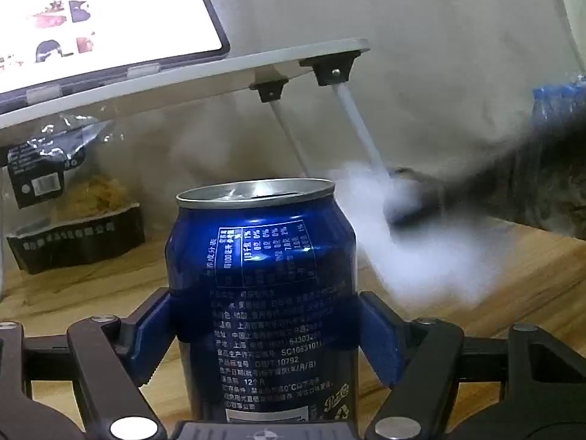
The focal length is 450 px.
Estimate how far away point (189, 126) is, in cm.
73.9
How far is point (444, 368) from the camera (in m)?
0.077
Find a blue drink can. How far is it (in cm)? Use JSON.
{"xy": [260, 257], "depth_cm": 11.2}
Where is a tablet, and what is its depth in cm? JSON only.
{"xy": [47, 24], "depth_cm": 34.4}
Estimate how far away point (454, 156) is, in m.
0.816
